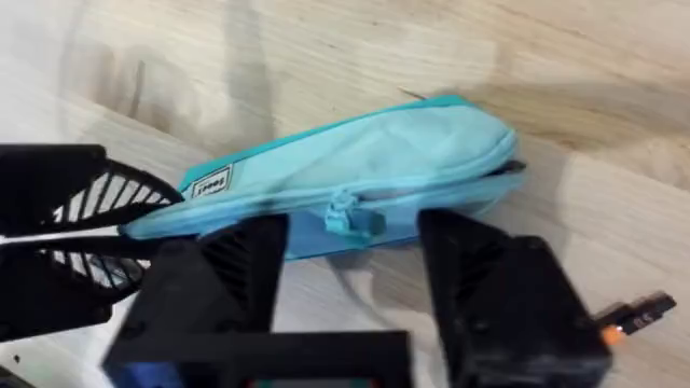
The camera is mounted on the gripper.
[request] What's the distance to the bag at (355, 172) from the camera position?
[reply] 202 millimeters
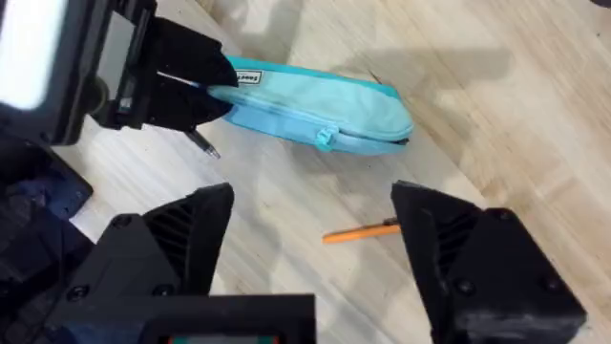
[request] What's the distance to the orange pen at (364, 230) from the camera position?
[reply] 449 millimeters
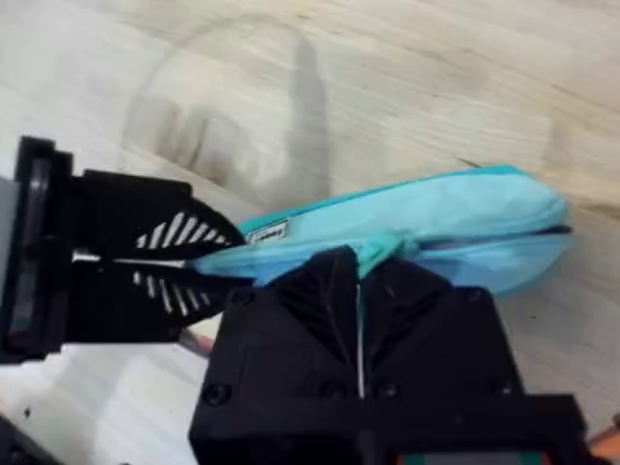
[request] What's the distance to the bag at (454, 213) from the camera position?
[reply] 232 millimeters
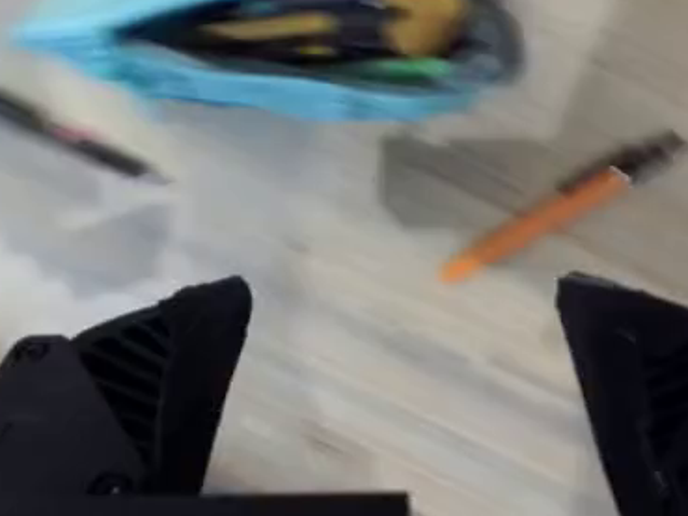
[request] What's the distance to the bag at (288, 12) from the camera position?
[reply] 325 millimeters
